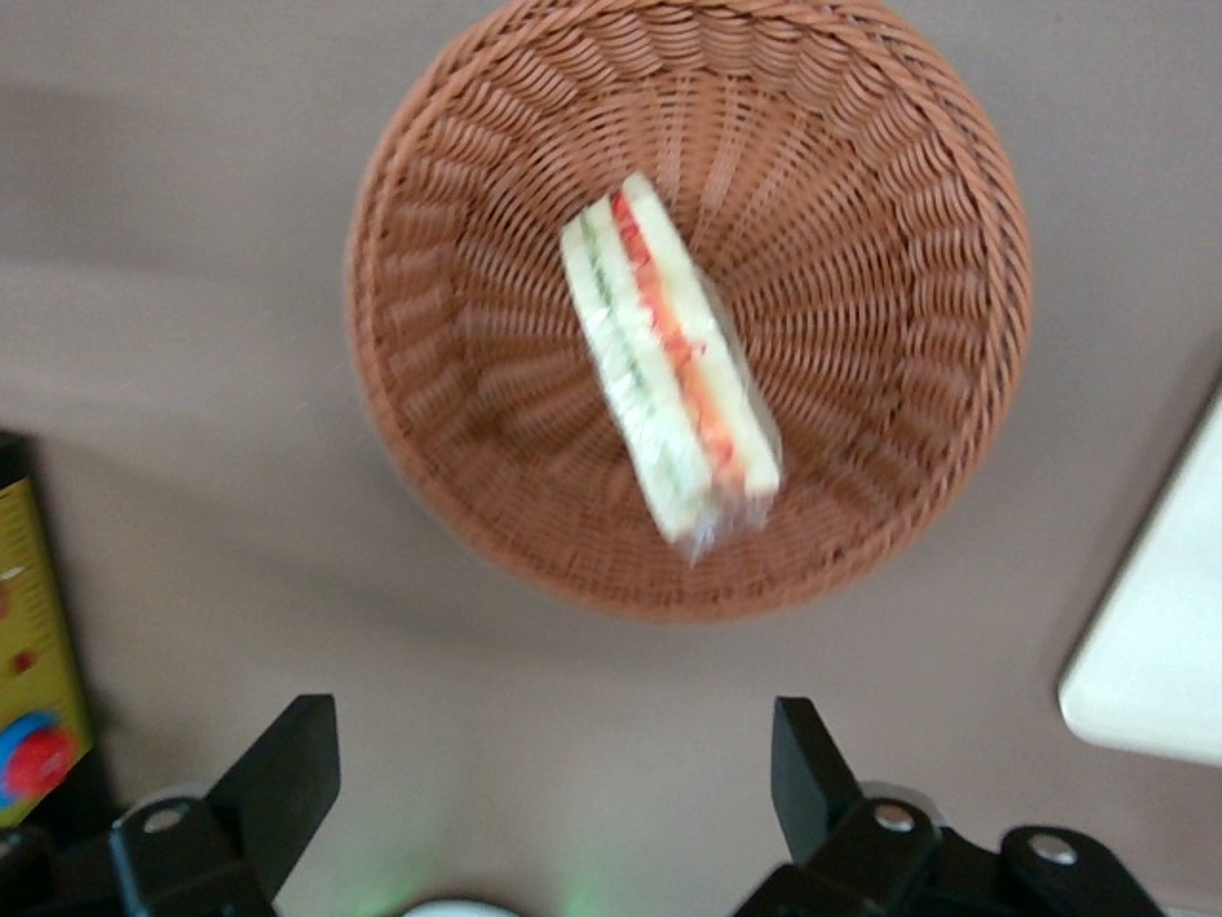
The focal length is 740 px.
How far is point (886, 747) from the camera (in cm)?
48.2
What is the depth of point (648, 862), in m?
0.559
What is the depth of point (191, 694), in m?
0.528
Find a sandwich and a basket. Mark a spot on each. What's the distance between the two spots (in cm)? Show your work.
Sandwich: pixel (671, 365), depth ≈ 28.6 cm
Basket: pixel (841, 316), depth ≈ 35.0 cm
Offset in the image plane ≈ 9.1 cm
Depth offset = 35.0 - 28.6 = 6.4 cm
Total distance = √(offset in the image plane² + depth offset²) = √(9.1² + 6.4²) = 11.1 cm
